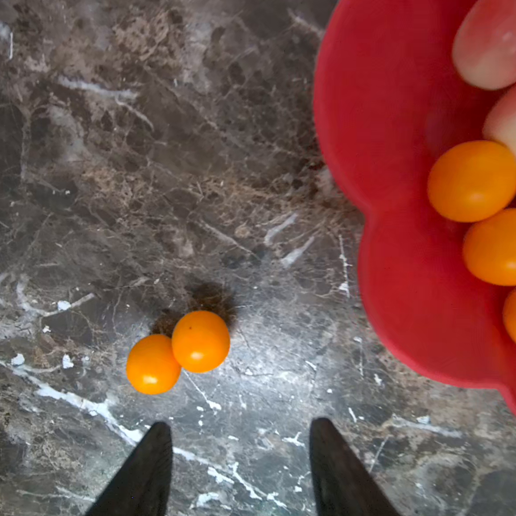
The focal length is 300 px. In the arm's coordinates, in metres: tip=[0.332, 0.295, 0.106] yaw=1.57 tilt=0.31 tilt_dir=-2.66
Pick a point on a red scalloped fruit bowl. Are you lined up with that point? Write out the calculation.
Red scalloped fruit bowl: at (394, 116)
Where the gripper would land: (264, 324)
Error right in the picture ≈ 0.057 m
Error up in the picture ≈ 0.104 m
Picture right, in the arm's axes = (cos(yaw), sin(yaw)) = (cos(1.57), sin(1.57)) = (0.001, 1.000)
Picture up, in the arm's axes = (-sin(yaw), cos(yaw)) = (-1.000, 0.001)
Move = error right × picture right + error up × picture up = 0.057 × (0.001, 1.000) + 0.104 × (-1.000, 0.001) = (-0.104, 0.057) m
Goal = tip + move = (0.332, 0.295) + (-0.104, 0.057) = (0.228, 0.352) m
Length of the move = √((-0.104)² + 0.057²) = 0.119 m
Lined up (within 0.02 m)? 0.119 ≥ 0.02, so no
